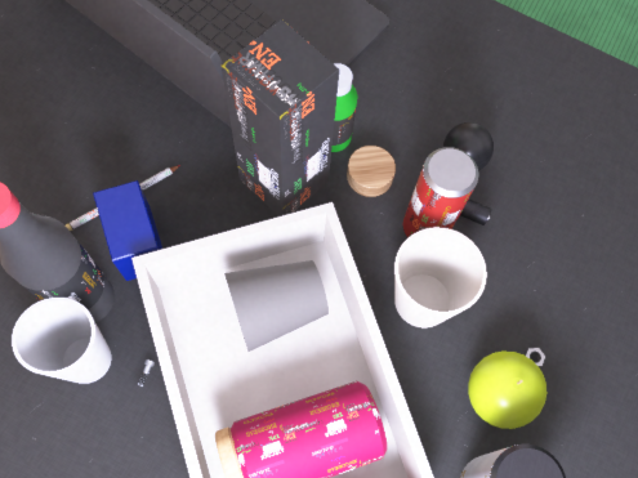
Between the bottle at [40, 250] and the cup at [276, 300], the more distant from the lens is the cup.
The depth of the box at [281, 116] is 56.2 cm.
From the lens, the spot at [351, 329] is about 70.3 cm away.
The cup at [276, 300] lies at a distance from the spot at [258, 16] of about 38.6 cm.
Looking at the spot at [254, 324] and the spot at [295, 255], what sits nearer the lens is the spot at [254, 324].
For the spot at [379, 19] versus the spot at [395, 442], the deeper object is the spot at [379, 19].
